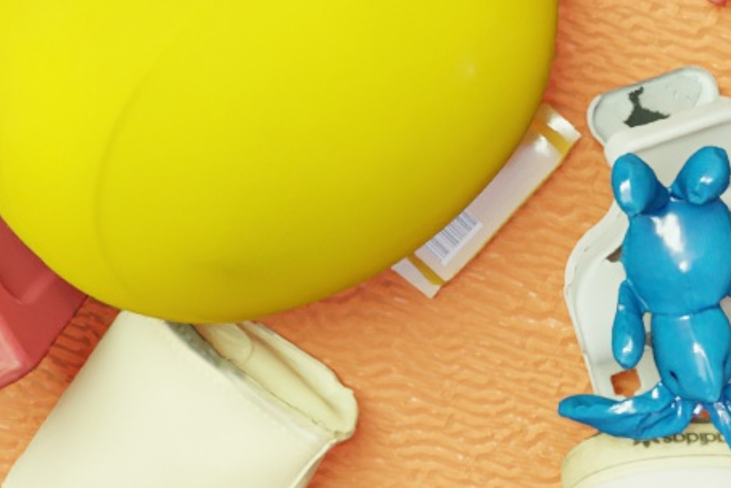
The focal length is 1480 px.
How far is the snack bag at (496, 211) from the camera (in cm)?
64.9
